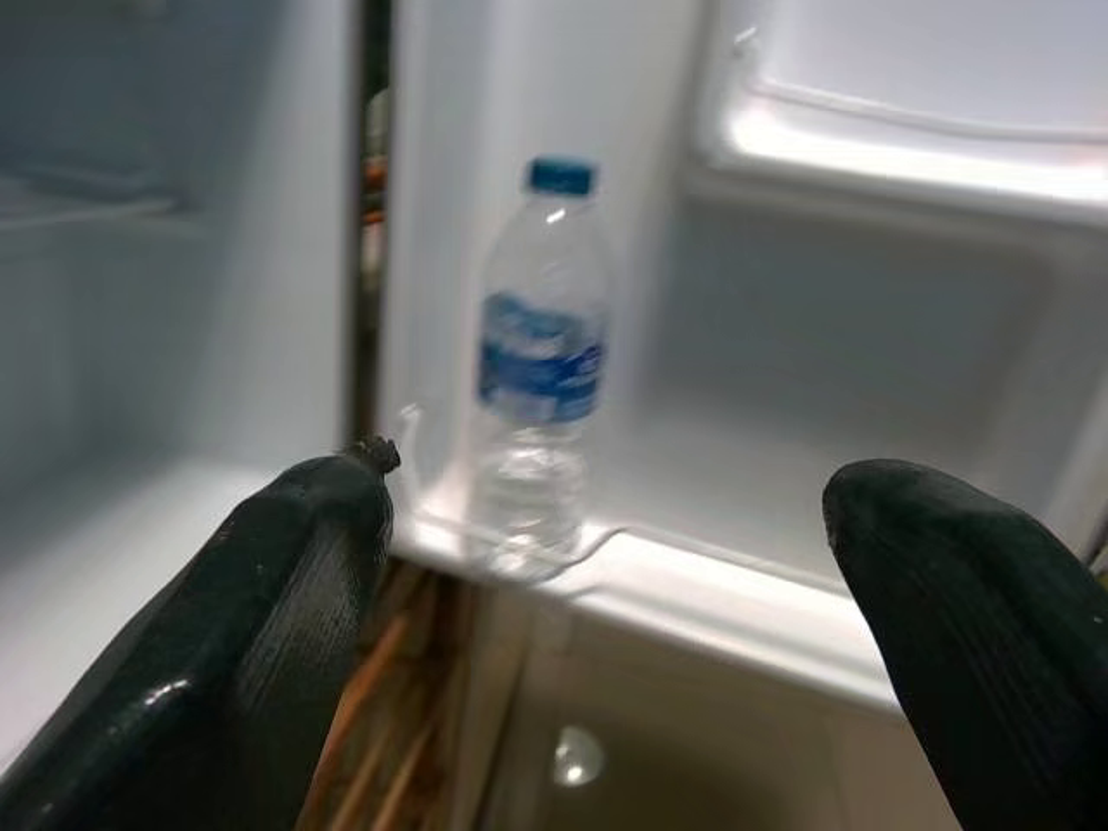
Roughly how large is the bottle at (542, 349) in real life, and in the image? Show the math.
Actual size ~ 22.3 cm
Edges: (520, 577), (561, 160)
Size in the image = sqrt((561 - 520)**2 + (577 - 160)**2) = 419 px
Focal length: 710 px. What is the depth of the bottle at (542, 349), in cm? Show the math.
Depth = focal length * actual size / size in the image = 710 * 22.3 / 419 = 37.8 cm
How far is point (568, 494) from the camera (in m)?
0.399
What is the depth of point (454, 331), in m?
0.394
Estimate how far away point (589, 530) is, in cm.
42.2
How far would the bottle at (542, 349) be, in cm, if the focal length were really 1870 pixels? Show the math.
Depth = focal length * actual size / size in the image = 1870 * 22.3 / 419 = 99.5 cm
